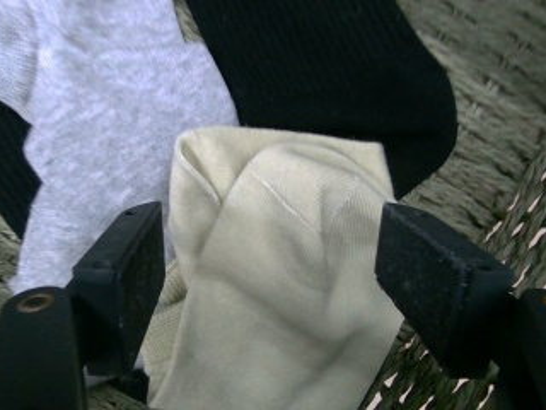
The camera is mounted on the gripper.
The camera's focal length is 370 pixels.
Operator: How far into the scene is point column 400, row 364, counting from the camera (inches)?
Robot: 5.9 in.
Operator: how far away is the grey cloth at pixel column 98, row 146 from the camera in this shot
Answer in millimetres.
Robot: 121 mm.
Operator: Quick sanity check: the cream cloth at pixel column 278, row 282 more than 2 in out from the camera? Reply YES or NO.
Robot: YES.
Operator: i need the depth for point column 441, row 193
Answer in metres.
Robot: 0.159 m.
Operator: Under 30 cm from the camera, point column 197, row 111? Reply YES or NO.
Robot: YES.
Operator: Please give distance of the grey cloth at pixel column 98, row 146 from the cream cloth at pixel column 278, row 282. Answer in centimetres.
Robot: 7.6 cm.
